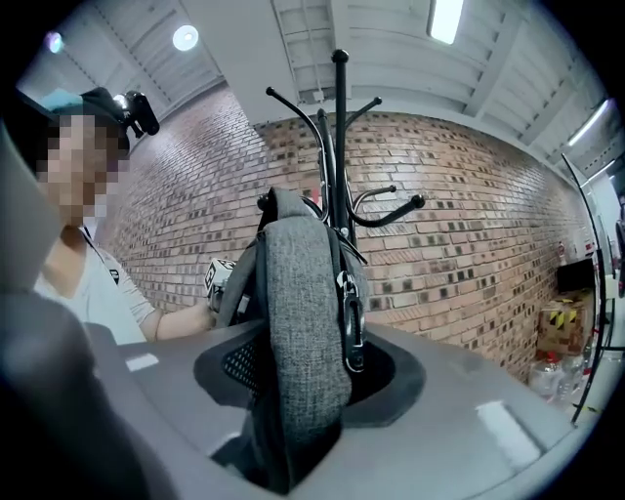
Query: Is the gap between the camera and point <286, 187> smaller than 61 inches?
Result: Yes
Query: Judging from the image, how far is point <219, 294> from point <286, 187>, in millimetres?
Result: 655 millimetres
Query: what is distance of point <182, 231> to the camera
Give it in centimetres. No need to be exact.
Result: 82 centimetres
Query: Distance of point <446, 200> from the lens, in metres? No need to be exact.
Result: 0.62 metres
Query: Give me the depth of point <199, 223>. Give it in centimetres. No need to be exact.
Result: 81 centimetres
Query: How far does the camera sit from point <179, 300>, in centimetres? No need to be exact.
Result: 70 centimetres
